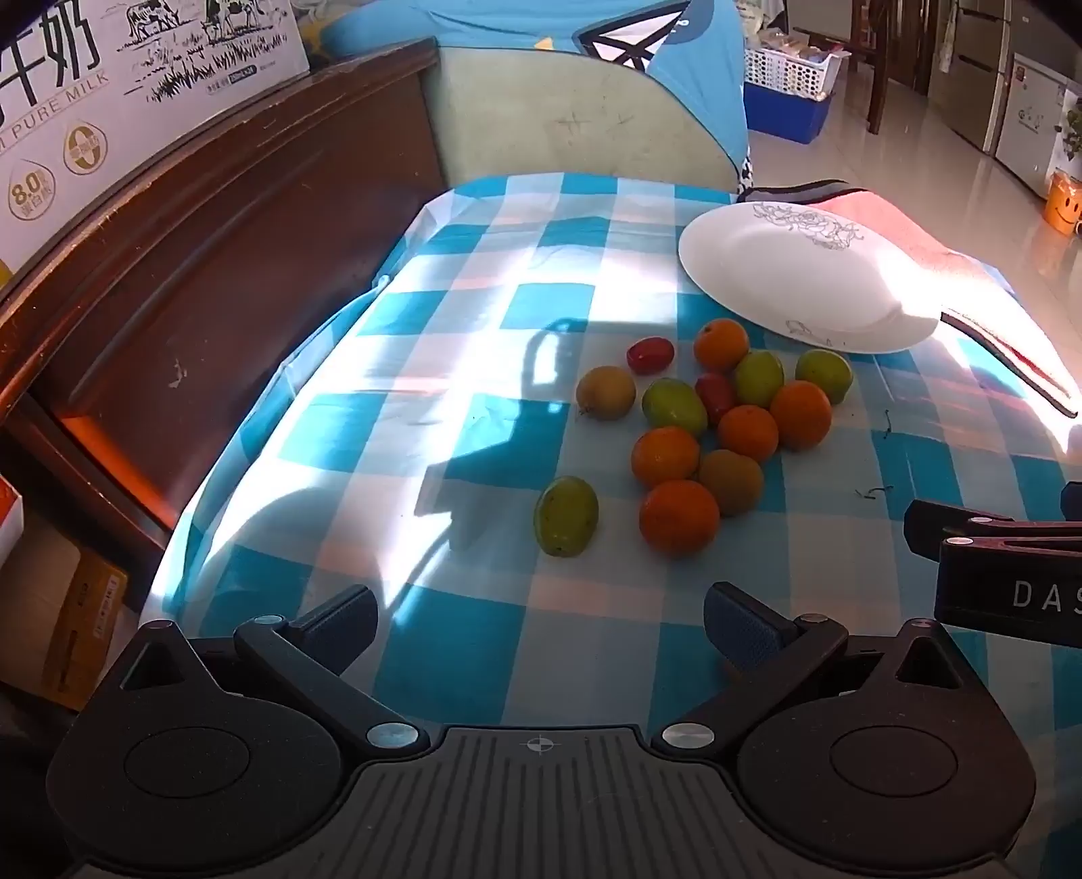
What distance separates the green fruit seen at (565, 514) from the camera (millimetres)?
The camera is separated from the green fruit seen at (565, 514) by 206 millimetres.
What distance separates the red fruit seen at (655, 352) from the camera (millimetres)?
The camera is separated from the red fruit seen at (655, 352) by 269 millimetres.
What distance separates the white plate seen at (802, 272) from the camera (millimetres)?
The camera is separated from the white plate seen at (802, 272) by 322 millimetres.
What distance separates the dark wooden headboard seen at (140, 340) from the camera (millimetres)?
The camera is separated from the dark wooden headboard seen at (140, 340) by 184 millimetres.
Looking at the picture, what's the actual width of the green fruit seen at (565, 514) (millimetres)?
The breadth of the green fruit seen at (565, 514) is about 27 millimetres.
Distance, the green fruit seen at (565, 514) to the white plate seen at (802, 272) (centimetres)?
From the green fruit seen at (565, 514) to the white plate seen at (802, 272) it is 27.2 centimetres.
